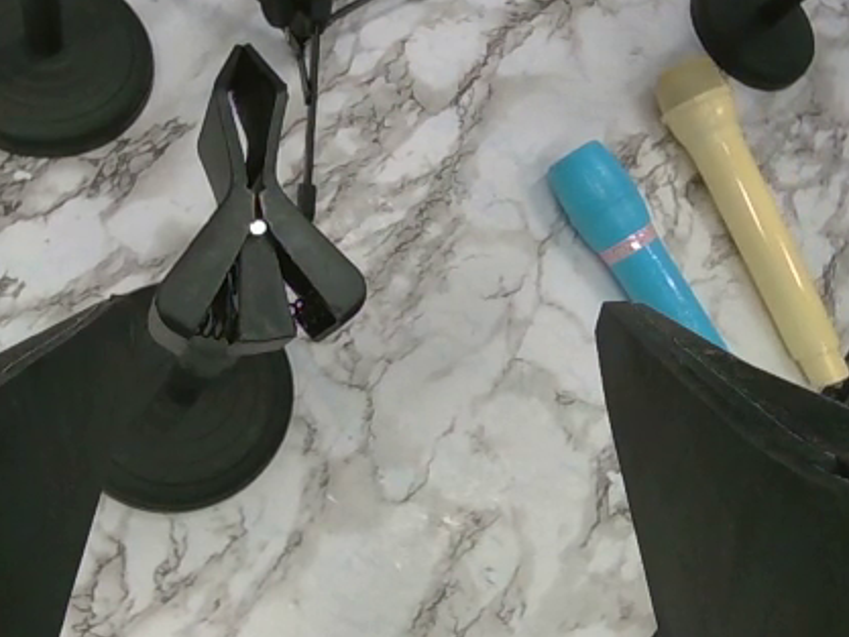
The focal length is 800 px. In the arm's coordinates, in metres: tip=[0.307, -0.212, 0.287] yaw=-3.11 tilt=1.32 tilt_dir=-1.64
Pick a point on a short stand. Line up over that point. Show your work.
Short stand: at (188, 428)
Going straight down, the gripper lands at: (204, 478)
Gap right in the picture ≈ -0.010 m
Gap up in the picture ≈ 0.021 m
Picture right, in the arm's axes = (cos(yaw), sin(yaw)) = (cos(-3.11), sin(-3.11)) = (-1.000, -0.032)
Picture up, in the arm's axes = (-sin(yaw), cos(yaw)) = (0.032, -1.000)
Move = gap right · picture right + gap up · picture up = -0.010 · (-1.000, -0.032) + 0.021 · (0.032, -1.000) = (0.011, -0.021) m
Target = tip + move = (0.307, -0.212) + (0.011, -0.021) = (0.318, -0.233) m
Distance to move = √(0.011² + (-0.021)²) = 0.024 m
Lined up to begin with (within 0.02 m)? 0.024 ≥ 0.02, so no
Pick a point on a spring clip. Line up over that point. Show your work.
Spring clip: at (249, 237)
Going straight down, the gripper lands at: (204, 478)
Gap right in the picture ≈ -0.018 m (as if seen from straight overhead; perspective puts the point's pixel right of the landing spot)
Gap up in the picture ≈ 0.033 m
Picture right, in the arm's axes = (cos(yaw), sin(yaw)) = (cos(-3.11), sin(-3.11)) = (-1.000, -0.032)
Picture up, in the arm's axes = (-sin(yaw), cos(yaw)) = (0.032, -1.000)
Move = gap right · picture right + gap up · picture up = -0.018 · (-1.000, -0.032) + 0.033 · (0.032, -1.000) = (0.019, -0.032) m
Target = tip + move = (0.307, -0.212) + (0.019, -0.032) = (0.326, -0.244) m
Distance to move = √(0.019² + (-0.032)²) = 0.037 m
Lined up to begin with (within 0.02 m)? 0.037 ≥ 0.02, so no
